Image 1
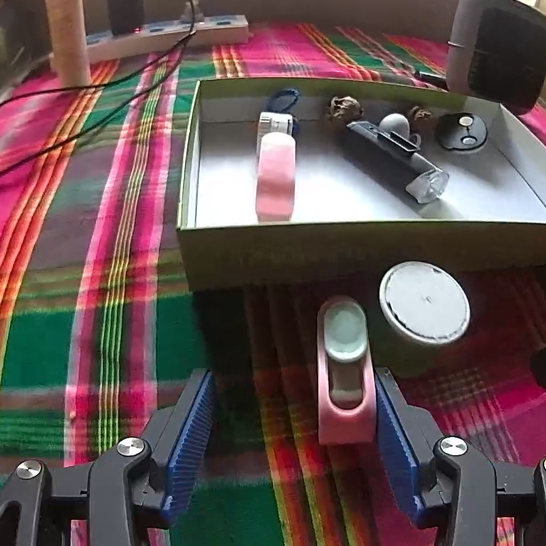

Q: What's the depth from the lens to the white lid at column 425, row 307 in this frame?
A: approximately 115 millimetres
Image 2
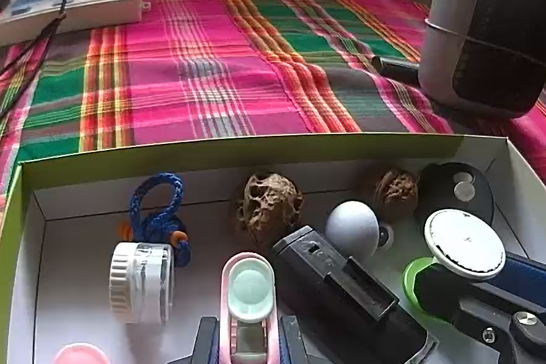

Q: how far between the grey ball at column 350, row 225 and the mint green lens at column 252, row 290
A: approximately 47 millimetres
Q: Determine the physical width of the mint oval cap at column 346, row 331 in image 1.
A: approximately 15 millimetres
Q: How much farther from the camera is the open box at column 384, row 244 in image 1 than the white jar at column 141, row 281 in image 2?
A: 26 millimetres
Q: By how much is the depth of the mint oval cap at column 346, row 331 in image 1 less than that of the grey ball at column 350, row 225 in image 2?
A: 21 millimetres
